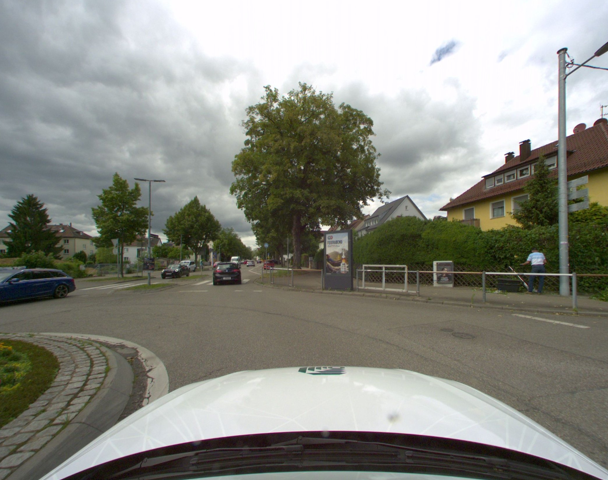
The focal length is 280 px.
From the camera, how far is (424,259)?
42.4 feet

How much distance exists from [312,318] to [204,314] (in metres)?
3.23

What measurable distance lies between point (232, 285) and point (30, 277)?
876cm

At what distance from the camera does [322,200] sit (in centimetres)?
2012

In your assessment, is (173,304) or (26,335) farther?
(173,304)

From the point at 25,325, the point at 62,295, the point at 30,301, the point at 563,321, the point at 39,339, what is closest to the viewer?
the point at 39,339

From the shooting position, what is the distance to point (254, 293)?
41.4 feet

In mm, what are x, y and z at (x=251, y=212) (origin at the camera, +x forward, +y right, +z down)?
(26531, -4759, -2443)

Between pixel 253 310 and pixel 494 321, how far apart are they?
6346 millimetres

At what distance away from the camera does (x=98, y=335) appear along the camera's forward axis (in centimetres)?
631

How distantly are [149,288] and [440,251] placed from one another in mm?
14419

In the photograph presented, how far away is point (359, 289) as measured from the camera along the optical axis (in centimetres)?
1181

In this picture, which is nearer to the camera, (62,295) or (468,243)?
(468,243)

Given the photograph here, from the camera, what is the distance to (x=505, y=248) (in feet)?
35.6

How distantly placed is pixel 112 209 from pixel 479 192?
114 ft

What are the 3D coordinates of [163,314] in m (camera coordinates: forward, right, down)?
(8.54, -4.16, 2.20)

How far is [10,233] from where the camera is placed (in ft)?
248

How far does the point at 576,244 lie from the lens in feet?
31.4

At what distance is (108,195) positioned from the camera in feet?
86.8

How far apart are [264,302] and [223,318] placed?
266 cm

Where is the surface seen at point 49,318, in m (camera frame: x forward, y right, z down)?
(8.43, -7.31, 2.27)

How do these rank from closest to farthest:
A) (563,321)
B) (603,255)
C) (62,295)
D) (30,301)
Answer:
(563,321), (603,255), (30,301), (62,295)
